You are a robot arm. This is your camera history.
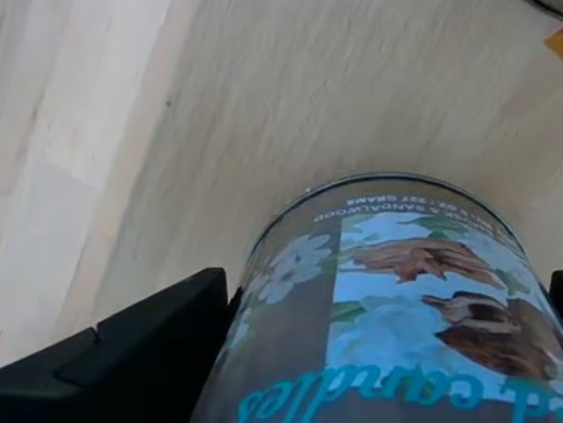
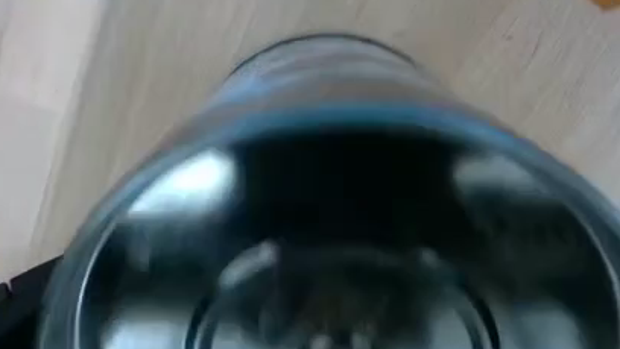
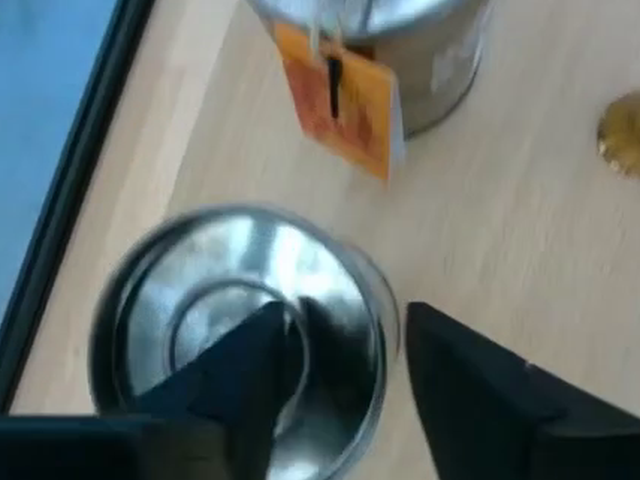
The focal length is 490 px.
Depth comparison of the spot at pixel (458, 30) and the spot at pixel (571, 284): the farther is the spot at pixel (571, 284).
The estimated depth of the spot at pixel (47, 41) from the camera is 1102 mm.
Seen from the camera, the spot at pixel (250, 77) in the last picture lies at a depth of 214 mm.
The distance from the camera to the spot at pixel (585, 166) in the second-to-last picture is 138 mm.
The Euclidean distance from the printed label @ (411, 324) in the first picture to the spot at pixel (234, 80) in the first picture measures 84 mm.
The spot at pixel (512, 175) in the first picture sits 119 mm from the camera.
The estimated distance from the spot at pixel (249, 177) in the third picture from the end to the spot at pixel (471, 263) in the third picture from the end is 70 mm.
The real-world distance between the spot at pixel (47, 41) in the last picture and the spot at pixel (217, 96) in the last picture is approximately 1141 mm.
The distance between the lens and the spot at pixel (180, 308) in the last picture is 105 mm.
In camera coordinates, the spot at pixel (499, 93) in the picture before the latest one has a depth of 133 mm.
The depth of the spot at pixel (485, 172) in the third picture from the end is 121 mm.
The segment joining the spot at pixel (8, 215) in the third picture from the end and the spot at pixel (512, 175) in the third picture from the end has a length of 283 mm.
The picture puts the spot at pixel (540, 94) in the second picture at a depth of 132 mm.
